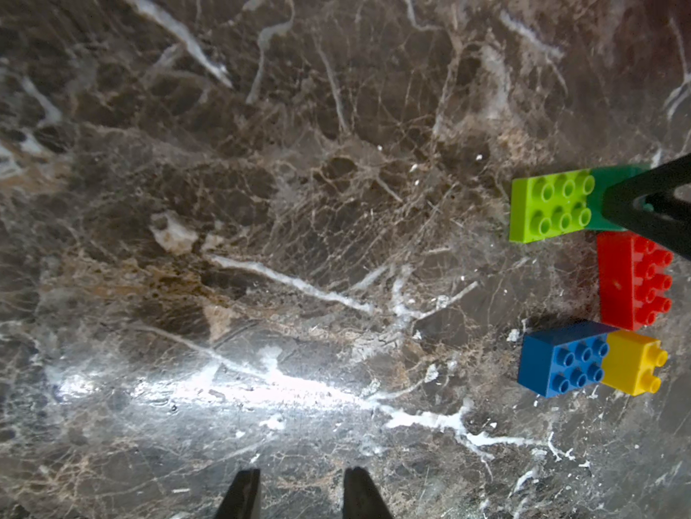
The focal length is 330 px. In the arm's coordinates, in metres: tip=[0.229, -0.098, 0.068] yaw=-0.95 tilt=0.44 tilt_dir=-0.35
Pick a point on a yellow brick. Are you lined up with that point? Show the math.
Yellow brick: at (636, 354)
Spot straight below the gripper: (252, 385)
Offset right in the image ~ 0.223 m
Offset up in the image ~ -0.006 m, ignoring height (the point only appears above the landing spot because of the viewpoint)
Image right, in the arm's axes = (cos(yaw), sin(yaw)) = (cos(-0.95), sin(-0.95)) = (0.582, -0.813)
Image up, in the arm's axes = (-sin(yaw), cos(yaw)) = (0.813, 0.582)
Move = offset right * image right + offset up * image up = 0.223 * (0.582, -0.813) + (-0.006) * (0.813, 0.582) = (0.125, -0.185) m
Goal = tip + move = (0.229, -0.098) + (0.125, -0.185) = (0.354, -0.283) m
Distance to move = sqrt(0.125**2 + (-0.185)**2) = 0.223 m
Lined up (within 0.02 m)? 0.223 >= 0.02, so no
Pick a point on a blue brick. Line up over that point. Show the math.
Blue brick: at (563, 354)
Spot straight below the gripper: (252, 385)
Offset right in the image ~ 0.179 m
Offset up in the image ~ -0.005 m, ignoring height (the point only appears above the landing spot because of the viewpoint)
Image right, in the arm's axes = (cos(yaw), sin(yaw)) = (cos(-0.95), sin(-0.95)) = (0.582, -0.813)
Image up, in the arm's axes = (-sin(yaw), cos(yaw)) = (0.813, 0.582)
Move = offset right * image right + offset up * image up = 0.179 * (0.582, -0.813) + (-0.005) * (0.813, 0.582) = (0.100, -0.148) m
Goal = tip + move = (0.229, -0.098) + (0.100, -0.148) = (0.329, -0.246) m
Distance to move = sqrt(0.100**2 + (-0.148)**2) = 0.179 m
Lined up before the move (within 0.02 m)? 0.179 >= 0.02, so no
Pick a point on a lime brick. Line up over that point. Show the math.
Lime brick: at (550, 212)
Spot straight below the gripper: (252, 385)
Offset right in the image ~ 0.165 m
Offset up in the image ~ 0.070 m
Image right, in the arm's axes = (cos(yaw), sin(yaw)) = (cos(-0.95), sin(-0.95)) = (0.582, -0.813)
Image up, in the arm's axes = (-sin(yaw), cos(yaw)) = (0.813, 0.582)
Move = offset right * image right + offset up * image up = 0.165 * (0.582, -0.813) + 0.070 * (0.813, 0.582) = (0.153, -0.093) m
Goal = tip + move = (0.229, -0.098) + (0.153, -0.093) = (0.382, -0.191) m
Distance to move = sqrt(0.153**2 + (-0.093)**2) = 0.179 m
Lined up before the move (within 0.02 m)? 0.179 >= 0.02, so no
